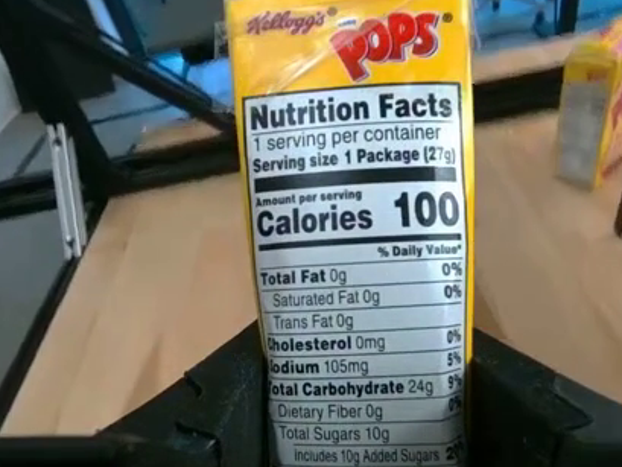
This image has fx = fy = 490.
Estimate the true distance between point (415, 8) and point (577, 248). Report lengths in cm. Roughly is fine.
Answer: 39 cm.
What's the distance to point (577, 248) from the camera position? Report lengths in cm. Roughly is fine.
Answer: 41 cm.
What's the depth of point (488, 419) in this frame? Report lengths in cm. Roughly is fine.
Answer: 7 cm.
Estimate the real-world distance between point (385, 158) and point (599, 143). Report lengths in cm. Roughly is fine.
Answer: 43 cm.
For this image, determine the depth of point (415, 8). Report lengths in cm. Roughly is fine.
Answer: 8 cm.
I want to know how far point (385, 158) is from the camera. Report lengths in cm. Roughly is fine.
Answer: 8 cm.
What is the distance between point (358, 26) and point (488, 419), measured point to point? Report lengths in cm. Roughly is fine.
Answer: 6 cm.
